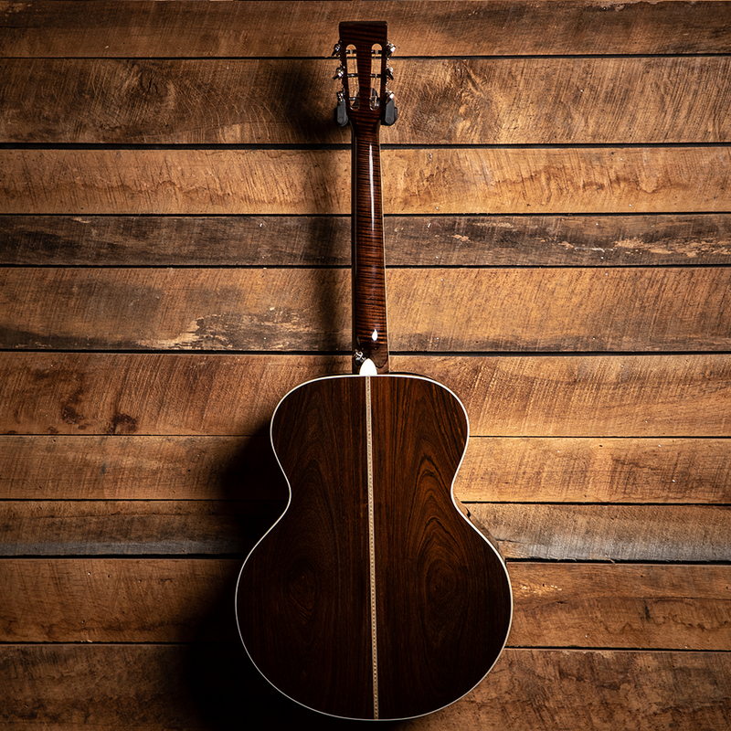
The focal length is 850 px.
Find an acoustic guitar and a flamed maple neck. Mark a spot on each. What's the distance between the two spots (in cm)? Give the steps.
Acoustic guitar: at (373, 500), depth: about 129.9 cm
Flamed maple neck: at (367, 181), depth: about 136.1 cm
Offset across the image: about 50.1 cm
Depth offset = 136.1 - 129.9 = 6.2 cm
Distance = sqrt(offset across the image^2 + depth offset^2) = sqrt(50.1^2 + 6.2^2) = 50.5 cm
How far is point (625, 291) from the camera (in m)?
1.498
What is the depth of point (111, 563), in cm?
149.0
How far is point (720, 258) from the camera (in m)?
1.495
